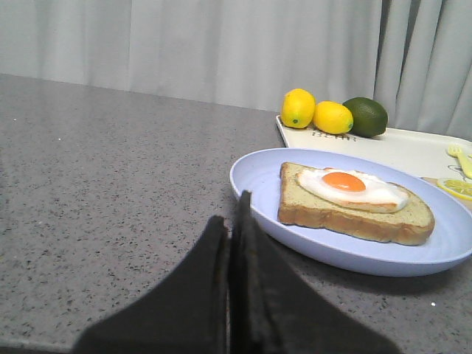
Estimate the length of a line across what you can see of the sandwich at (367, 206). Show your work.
Physical size: about 14.0 cm
Endpoints: (280, 189), (434, 219)
Size in pixels = sqrt((434 - 280)^2 + (219 - 189)^2) = 157 px
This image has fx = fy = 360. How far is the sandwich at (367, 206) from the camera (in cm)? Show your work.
Depth = focal length * physical size / size in pixels = 360 * 14.0 / 157 = 32.1 cm
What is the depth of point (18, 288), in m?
0.22
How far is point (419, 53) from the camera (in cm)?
74.5
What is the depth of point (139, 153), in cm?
44.7
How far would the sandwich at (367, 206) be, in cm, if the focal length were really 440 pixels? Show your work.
Depth = focal length * physical size / size in pixels = 440 * 14.0 / 157 = 39.2 cm
